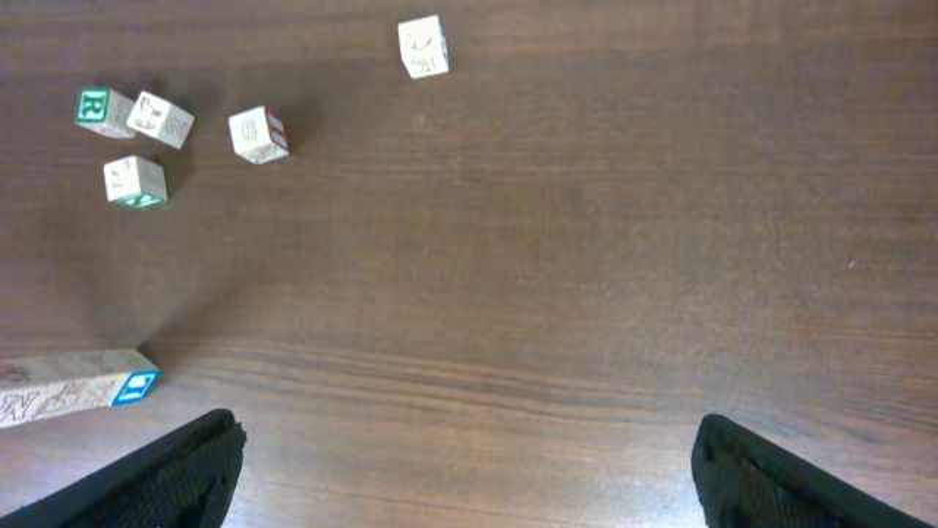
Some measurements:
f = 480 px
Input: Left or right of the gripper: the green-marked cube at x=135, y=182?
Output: Hmm, left.
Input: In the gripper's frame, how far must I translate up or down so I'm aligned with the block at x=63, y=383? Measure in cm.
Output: For the arm to point straight at the block at x=63, y=383, its up/down shift in the gripper's own frame is 13 centimetres down.
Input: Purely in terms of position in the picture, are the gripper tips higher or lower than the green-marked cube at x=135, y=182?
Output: In the picture, the gripper tips appear lower than the green-marked cube at x=135, y=182.
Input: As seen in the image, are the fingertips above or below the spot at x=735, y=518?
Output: The fingertips appear above the spot at x=735, y=518 in the image.
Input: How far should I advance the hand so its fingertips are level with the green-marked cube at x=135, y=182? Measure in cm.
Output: The green-marked cube at x=135, y=182 is 29 centimetres ahead.
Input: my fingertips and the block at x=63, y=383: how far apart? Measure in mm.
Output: The fingertips are 338 millimetres from the block at x=63, y=383.
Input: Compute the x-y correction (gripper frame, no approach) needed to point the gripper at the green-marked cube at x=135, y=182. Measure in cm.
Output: To line the gripper up with the green-marked cube at x=135, y=182 in its own frame, it should move 26 centimetres to the left and 3 centimetres down.
